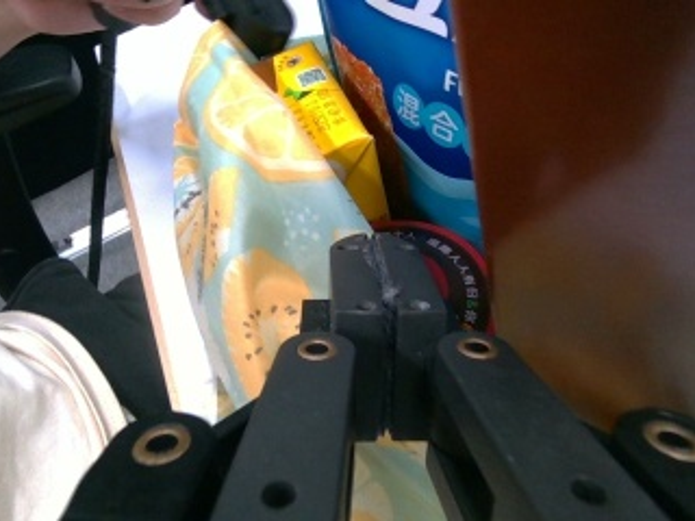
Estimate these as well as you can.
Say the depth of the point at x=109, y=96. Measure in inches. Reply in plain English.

It's about 15.4 in away.

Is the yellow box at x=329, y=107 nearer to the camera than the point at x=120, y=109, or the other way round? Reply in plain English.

Pretty sure it's the yellow box at x=329, y=107.

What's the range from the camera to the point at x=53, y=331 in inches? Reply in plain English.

That's 11.8 in.

